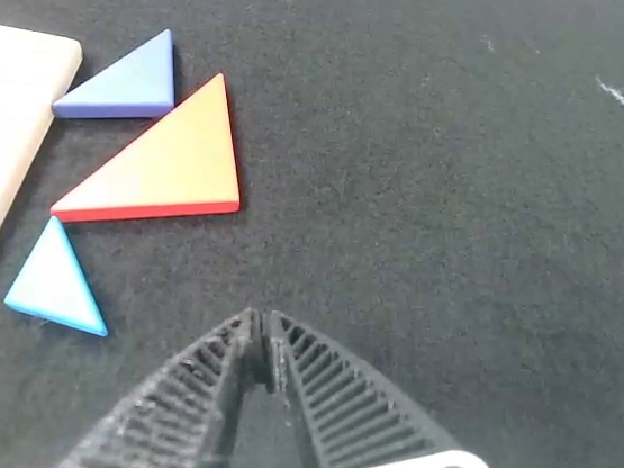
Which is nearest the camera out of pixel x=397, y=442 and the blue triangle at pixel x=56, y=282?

pixel x=397, y=442

